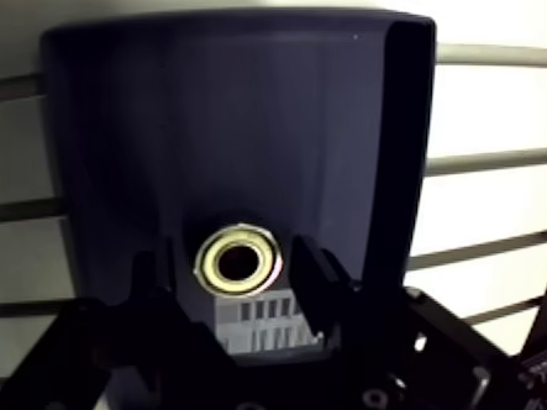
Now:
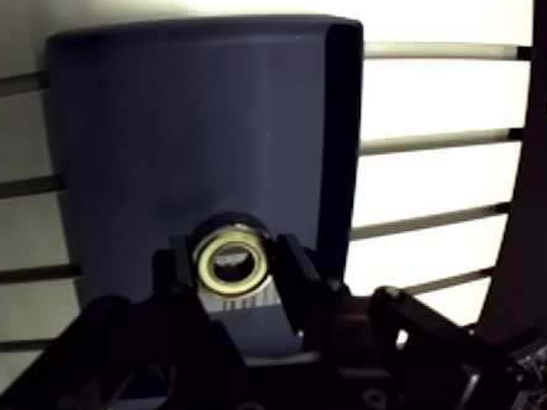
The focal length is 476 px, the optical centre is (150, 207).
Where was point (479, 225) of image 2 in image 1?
[534, 252]
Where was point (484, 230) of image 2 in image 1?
[537, 257]
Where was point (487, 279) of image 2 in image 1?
[535, 309]
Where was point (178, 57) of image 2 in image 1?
[209, 56]
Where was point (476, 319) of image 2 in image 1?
[522, 344]
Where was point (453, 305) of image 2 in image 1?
[503, 332]
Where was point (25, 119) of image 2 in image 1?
[20, 130]
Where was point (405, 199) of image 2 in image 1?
[461, 225]
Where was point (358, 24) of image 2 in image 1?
[430, 22]
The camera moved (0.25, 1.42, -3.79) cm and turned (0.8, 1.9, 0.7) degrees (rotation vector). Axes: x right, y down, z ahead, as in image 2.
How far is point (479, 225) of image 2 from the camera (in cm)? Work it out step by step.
Same point in image 1: (534, 252)
Lens distortion: too large to triangulate
Estimated depth: about 24.7 cm
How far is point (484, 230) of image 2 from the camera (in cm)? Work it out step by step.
Same point in image 1: (537, 257)
Lens distortion: too large to triangulate
Estimated depth: about 24.8 cm
